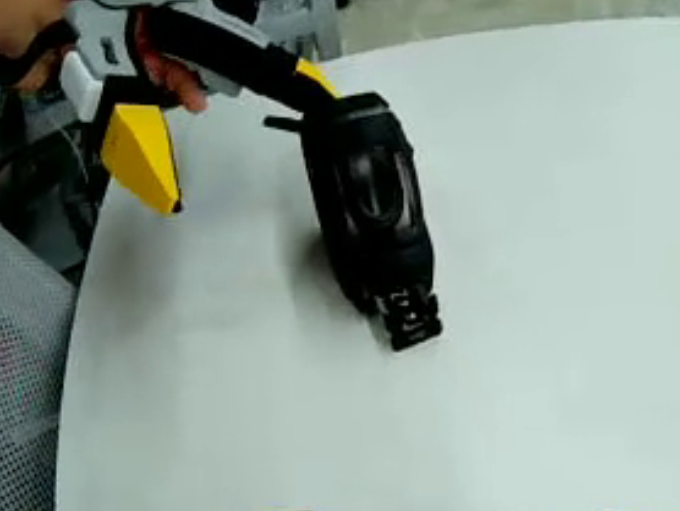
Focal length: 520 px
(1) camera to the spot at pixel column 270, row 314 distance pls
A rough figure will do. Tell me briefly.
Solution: 26 cm, roughly.
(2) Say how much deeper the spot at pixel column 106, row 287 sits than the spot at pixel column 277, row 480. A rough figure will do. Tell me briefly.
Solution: It's 12 cm deeper.
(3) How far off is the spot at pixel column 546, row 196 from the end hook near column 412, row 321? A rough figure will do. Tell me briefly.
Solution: approx 12 cm
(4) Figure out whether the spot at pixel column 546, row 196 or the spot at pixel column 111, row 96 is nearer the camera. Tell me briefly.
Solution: The spot at pixel column 111, row 96.
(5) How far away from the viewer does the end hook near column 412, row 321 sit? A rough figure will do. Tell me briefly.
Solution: 23 cm or so.
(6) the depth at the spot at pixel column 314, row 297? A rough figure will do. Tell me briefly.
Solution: About 26 cm.
